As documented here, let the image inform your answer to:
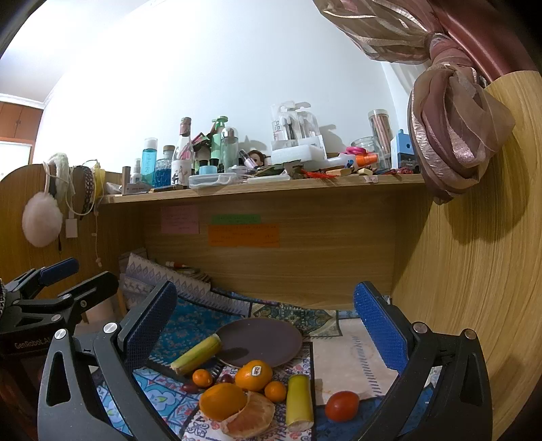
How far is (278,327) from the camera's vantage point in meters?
0.46

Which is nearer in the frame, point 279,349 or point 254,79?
point 279,349

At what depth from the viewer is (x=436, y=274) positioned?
0.26 metres

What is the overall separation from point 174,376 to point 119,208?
48.9cm

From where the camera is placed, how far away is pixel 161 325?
80 mm

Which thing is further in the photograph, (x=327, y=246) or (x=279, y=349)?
(x=327, y=246)

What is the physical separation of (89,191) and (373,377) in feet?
2.37

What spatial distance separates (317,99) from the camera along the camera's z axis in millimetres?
509

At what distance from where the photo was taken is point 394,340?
6.1 centimetres

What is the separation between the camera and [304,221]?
52.9cm

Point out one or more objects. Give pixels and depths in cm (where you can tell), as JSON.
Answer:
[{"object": "brown plate", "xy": [267, 336], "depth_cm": 43.8}, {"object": "red tomato", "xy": [342, 404]}, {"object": "knotted pink curtain", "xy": [454, 135]}]

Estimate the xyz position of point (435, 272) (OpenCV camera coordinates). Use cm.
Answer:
(29.5, 8.3, 26.5)

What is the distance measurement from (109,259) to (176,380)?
0.40 metres

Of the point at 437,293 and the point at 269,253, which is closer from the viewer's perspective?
the point at 437,293

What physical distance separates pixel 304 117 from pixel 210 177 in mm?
300

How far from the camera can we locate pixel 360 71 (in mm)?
466

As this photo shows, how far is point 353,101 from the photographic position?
0.49 m

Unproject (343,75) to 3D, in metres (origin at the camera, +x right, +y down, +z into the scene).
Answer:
(0.236, -0.450, 0.481)
